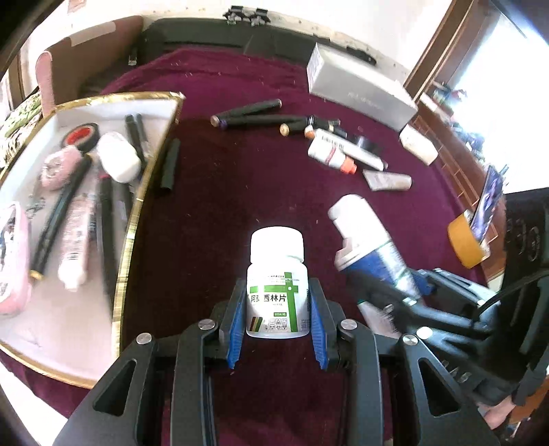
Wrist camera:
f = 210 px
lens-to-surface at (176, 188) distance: 18.8 centimetres
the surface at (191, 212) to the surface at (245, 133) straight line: 14.8 centimetres
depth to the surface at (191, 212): 18.0 centimetres
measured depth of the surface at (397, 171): 34.5 centimetres
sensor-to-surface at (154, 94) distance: 20.2 centimetres
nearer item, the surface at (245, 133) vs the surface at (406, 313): the surface at (406, 313)
